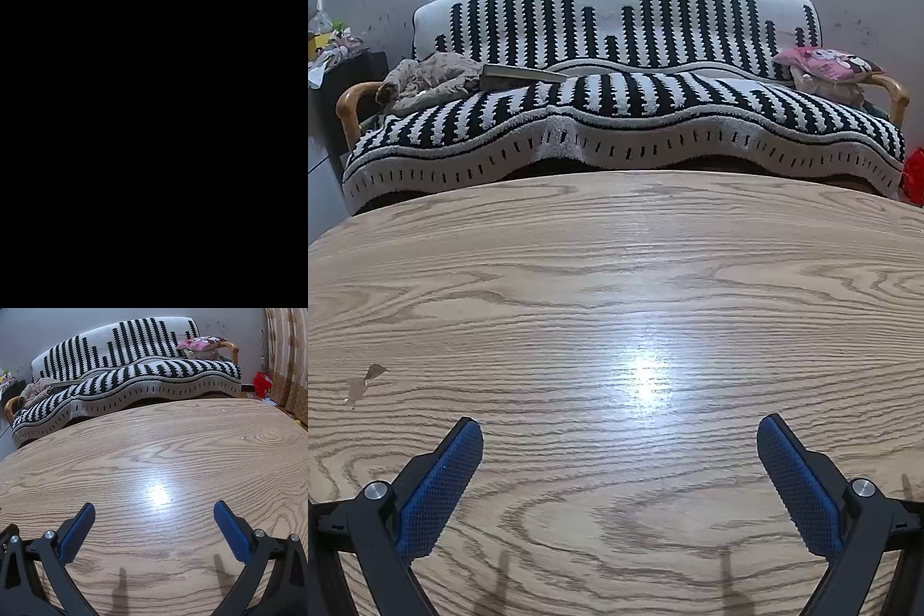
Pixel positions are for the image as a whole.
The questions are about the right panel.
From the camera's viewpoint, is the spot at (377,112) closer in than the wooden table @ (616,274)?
no

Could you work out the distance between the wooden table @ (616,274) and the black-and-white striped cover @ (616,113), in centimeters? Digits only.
56

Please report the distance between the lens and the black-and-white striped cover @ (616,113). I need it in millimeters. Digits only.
657

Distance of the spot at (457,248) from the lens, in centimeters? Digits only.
30

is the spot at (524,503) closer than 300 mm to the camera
yes

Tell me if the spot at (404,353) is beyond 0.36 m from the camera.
no

